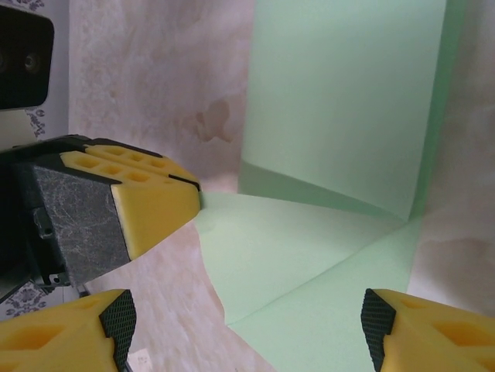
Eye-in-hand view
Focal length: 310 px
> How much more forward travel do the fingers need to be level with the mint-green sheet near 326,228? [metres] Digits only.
0.044
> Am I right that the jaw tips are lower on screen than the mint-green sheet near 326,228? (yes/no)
yes
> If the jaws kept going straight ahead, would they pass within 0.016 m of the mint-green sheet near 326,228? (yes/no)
no
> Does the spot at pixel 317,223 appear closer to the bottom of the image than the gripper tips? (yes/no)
no
